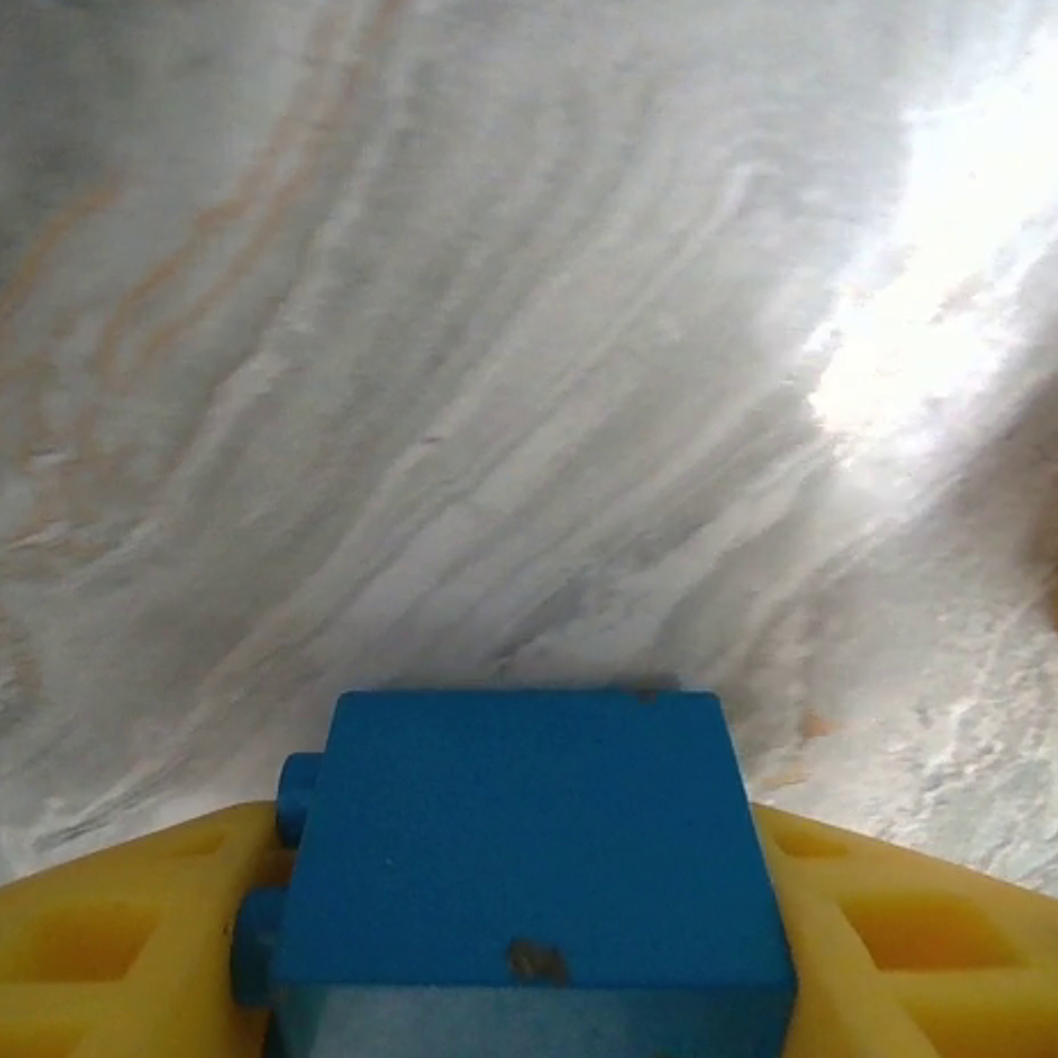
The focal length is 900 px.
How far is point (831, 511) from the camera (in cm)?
8.4
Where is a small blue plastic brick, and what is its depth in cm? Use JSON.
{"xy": [532, 876], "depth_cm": 7.1}
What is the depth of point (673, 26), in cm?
6.5
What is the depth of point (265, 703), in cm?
9.6
